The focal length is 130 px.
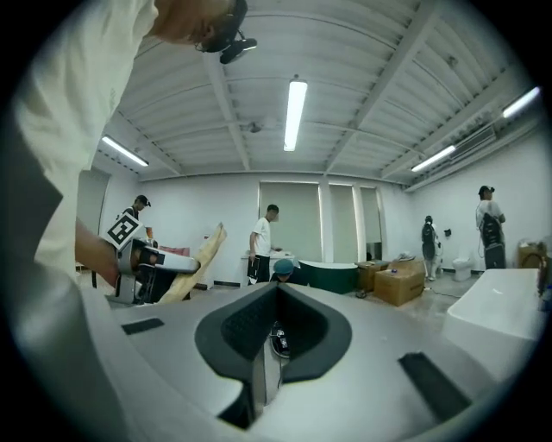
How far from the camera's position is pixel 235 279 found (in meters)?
2.861

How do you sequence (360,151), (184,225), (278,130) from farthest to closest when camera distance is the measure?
(184,225) > (360,151) > (278,130)

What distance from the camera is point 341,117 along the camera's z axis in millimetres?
1686

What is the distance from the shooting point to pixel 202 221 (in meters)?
3.120

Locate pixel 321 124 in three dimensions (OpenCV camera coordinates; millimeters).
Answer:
(687, -1399, 1637)

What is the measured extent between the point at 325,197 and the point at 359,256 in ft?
6.245

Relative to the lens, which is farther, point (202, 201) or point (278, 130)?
point (202, 201)

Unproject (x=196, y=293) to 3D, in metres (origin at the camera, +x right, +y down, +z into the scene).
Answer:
(-1.509, 1.449, 2.024)

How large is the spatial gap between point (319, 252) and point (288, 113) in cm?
304.8

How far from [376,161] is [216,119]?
12.470ft

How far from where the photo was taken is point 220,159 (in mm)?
2978

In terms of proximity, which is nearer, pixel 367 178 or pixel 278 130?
pixel 278 130

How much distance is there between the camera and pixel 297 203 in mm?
3439

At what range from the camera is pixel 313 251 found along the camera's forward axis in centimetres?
320.9

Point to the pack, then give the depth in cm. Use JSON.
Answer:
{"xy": [203, 255], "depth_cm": 22.7}

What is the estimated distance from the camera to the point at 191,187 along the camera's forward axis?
3.292m

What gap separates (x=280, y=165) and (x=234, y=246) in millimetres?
2357

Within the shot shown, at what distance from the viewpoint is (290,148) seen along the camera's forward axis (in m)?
2.100
